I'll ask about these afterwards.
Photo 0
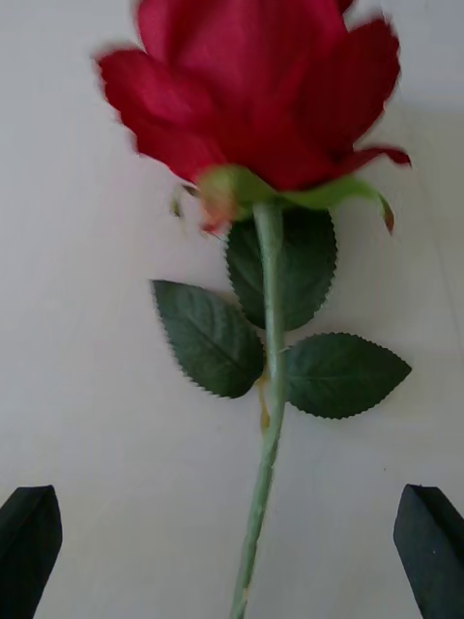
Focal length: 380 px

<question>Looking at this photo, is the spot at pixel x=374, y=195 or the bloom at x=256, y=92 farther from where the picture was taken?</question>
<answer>The spot at pixel x=374, y=195</answer>
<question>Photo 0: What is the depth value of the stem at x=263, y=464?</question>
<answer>154 mm</answer>
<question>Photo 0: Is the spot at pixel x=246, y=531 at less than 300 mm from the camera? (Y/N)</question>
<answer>Y</answer>
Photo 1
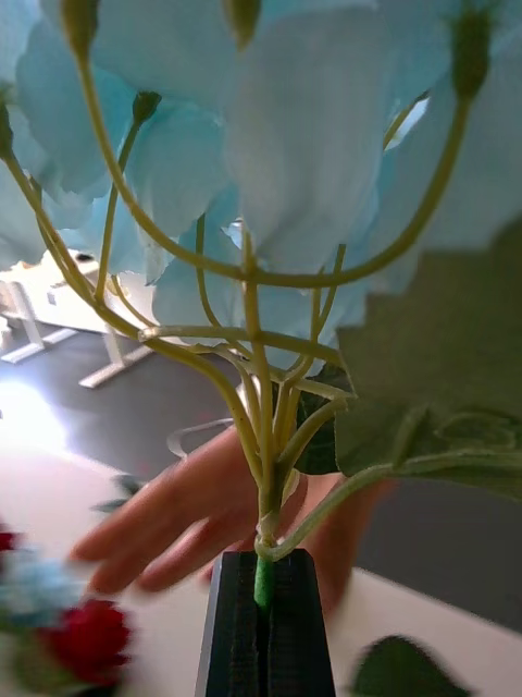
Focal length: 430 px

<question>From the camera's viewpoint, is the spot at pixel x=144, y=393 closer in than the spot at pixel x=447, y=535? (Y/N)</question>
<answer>N</answer>
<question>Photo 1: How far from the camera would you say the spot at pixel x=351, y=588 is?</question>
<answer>463 mm</answer>
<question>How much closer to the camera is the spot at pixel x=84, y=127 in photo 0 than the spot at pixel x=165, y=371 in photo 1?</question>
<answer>2608 mm</answer>
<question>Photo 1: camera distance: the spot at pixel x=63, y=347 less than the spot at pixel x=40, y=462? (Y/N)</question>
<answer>N</answer>
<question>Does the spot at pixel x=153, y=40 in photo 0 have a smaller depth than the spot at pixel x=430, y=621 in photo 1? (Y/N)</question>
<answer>Y</answer>
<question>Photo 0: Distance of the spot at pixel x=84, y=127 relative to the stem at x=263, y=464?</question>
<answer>160 mm</answer>
